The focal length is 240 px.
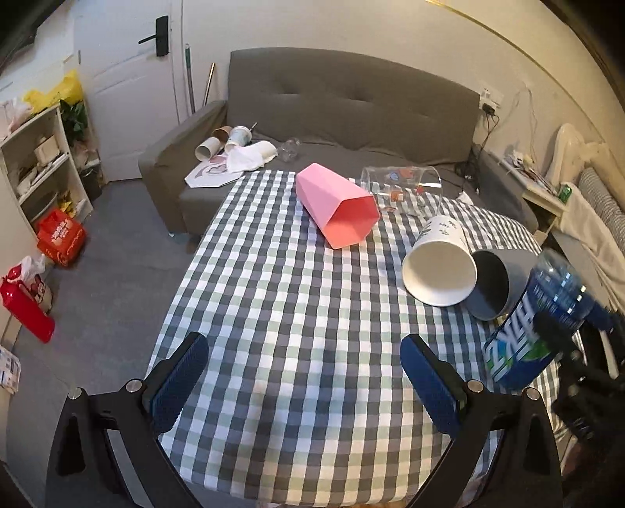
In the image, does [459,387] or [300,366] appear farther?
[300,366]

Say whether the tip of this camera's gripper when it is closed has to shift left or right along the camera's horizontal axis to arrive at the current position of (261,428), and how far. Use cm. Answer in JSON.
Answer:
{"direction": "left", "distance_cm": 2.9}

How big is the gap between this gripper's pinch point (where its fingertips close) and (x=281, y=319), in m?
0.067

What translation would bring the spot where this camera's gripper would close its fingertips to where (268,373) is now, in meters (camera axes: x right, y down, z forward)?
(-0.026, 0.043, 0.033)

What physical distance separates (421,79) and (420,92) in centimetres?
6.4

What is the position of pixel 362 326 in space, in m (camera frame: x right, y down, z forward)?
(0.049, 0.049, 0.195)

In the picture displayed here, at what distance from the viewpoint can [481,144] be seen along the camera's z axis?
86.2 cm

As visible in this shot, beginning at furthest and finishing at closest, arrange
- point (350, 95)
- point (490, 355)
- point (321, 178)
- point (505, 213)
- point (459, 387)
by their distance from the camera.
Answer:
1. point (350, 95)
2. point (505, 213)
3. point (321, 178)
4. point (490, 355)
5. point (459, 387)

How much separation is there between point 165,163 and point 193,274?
0.623 meters

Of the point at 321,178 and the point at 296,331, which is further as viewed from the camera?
the point at 321,178

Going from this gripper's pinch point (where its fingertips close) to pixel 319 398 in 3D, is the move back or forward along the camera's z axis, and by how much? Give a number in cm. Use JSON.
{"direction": "forward", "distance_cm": 2.3}

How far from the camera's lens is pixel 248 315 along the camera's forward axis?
0.194 m

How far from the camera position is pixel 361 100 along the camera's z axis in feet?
2.674

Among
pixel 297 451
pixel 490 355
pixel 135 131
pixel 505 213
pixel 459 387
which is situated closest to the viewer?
pixel 459 387

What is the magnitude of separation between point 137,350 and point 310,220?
0.783 metres

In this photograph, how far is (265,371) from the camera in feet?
0.540

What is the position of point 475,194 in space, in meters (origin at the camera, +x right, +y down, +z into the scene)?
(0.733, -0.314, 0.804)

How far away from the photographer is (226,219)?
0.888ft

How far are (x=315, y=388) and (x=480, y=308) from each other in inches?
7.29

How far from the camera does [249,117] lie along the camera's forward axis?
0.903m

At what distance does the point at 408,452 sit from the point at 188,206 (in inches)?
32.55

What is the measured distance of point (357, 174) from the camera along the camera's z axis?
791 millimetres

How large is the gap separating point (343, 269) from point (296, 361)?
0.103 m

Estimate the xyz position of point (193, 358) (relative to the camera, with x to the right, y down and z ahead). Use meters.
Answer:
(-0.047, 0.038, 0.090)

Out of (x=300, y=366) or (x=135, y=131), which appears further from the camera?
(x=135, y=131)

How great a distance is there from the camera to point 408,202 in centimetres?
26.7

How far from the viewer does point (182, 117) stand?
100.6 cm
